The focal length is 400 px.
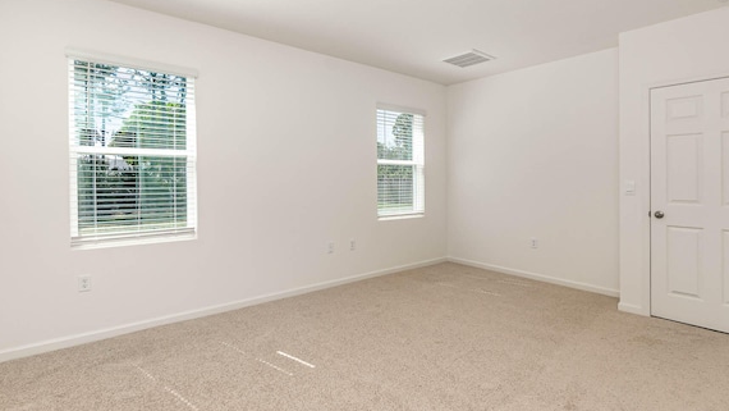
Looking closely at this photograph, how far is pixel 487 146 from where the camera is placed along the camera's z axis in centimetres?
503

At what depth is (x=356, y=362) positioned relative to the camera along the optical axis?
256 cm

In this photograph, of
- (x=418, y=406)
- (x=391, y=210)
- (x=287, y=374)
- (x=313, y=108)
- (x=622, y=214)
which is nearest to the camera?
(x=418, y=406)

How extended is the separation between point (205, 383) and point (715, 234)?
3699mm

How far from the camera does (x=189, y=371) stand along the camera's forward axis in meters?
2.49

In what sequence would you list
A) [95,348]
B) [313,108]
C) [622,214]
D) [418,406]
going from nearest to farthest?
[418,406]
[95,348]
[622,214]
[313,108]

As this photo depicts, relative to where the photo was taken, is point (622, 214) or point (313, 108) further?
point (313, 108)

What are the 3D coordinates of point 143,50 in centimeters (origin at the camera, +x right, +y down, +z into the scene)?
(-170, -120, 317)

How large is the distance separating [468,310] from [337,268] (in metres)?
1.54

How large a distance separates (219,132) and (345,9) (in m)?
1.49

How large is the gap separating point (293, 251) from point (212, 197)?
38.0 inches

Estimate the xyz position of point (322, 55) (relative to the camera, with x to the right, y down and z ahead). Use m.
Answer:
(-0.43, -1.57, 4.23)

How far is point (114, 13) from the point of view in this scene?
304 cm

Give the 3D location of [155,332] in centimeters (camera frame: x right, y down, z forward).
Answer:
(-159, 96, 314)

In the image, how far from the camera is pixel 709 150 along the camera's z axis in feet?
9.56

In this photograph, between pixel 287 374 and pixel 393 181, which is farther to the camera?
pixel 393 181

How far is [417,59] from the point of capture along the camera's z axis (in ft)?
14.2

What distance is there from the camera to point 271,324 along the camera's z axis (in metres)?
3.27

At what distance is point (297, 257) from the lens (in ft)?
13.5

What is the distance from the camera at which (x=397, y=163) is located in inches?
199

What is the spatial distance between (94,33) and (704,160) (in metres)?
4.62

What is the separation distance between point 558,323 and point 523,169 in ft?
6.68

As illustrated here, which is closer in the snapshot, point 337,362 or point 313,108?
point 337,362
